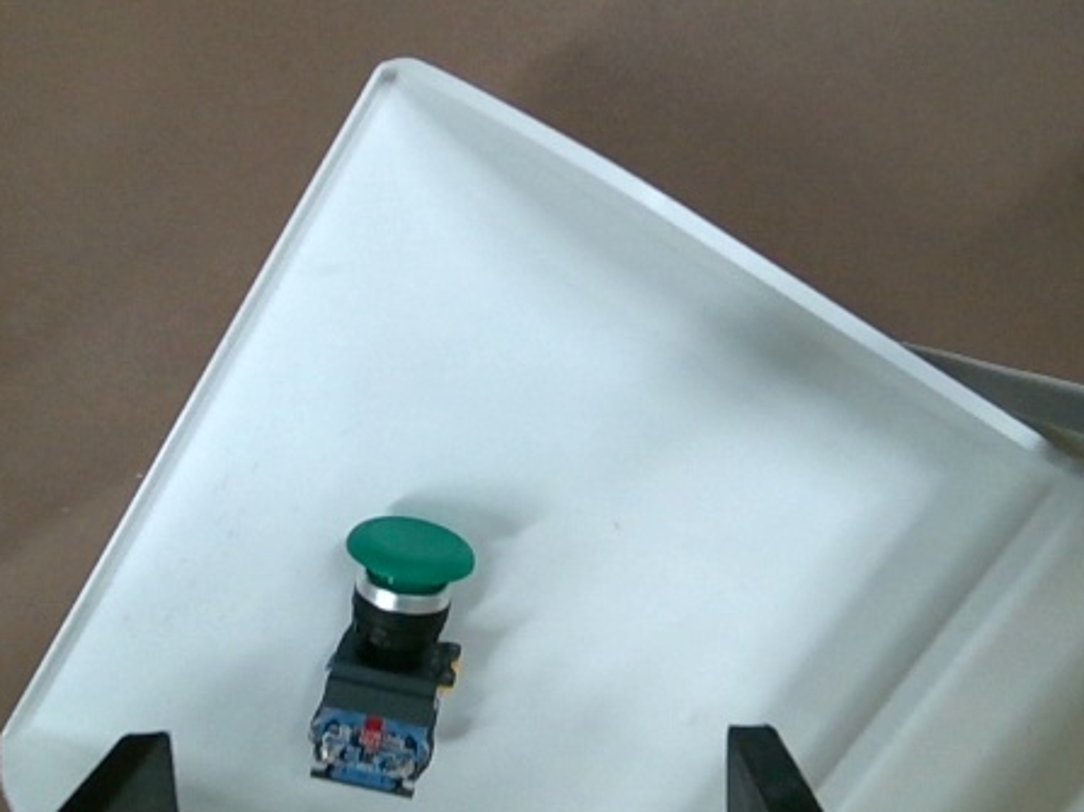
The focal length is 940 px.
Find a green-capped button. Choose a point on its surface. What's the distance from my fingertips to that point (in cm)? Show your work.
Where the fingertips would meet: pixel (450, 745), depth ≈ 16.4 cm
Green-capped button: pixel (406, 556), depth ≈ 27.6 cm
Ahead = object depth - fingertip depth = 27.6 - 16.4 = 11.2 cm
Right of the fingertips ≈ -2.0 cm
Down from the fingertips ≈ -1.5 cm
Distance = √(ahead² + right² + down²) = √(11.2² + (-2.0)² + (-1.5)²) = 11.5 cm
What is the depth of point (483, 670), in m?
0.308
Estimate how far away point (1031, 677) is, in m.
0.241
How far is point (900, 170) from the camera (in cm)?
34.9
